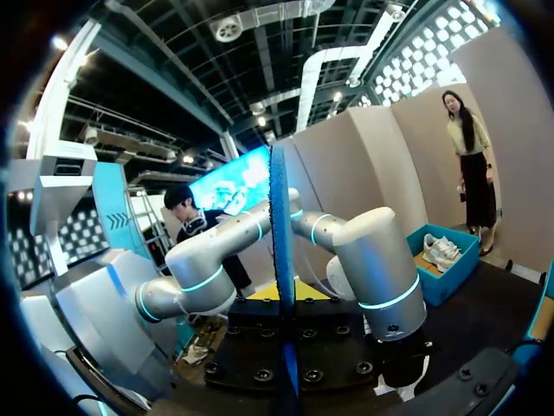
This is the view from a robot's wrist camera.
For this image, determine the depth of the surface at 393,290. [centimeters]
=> Around 17.8 cm.
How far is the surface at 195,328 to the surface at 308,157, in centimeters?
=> Around 294.1 cm.
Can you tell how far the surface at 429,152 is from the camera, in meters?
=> Around 1.582 m.
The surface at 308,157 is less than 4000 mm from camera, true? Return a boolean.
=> True
